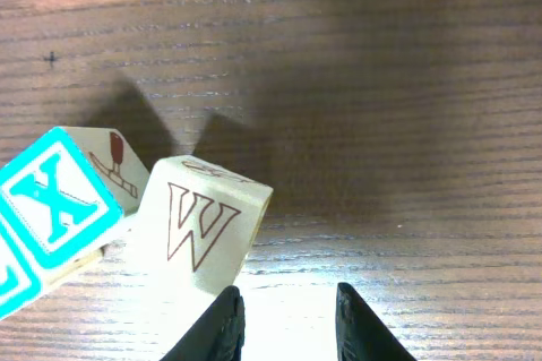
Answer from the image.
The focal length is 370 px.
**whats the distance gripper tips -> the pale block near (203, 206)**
Around 3.5 cm to the pale block near (203, 206).

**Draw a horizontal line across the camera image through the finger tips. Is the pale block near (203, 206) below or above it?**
The pale block near (203, 206) appears above the finger tips in the camera image.

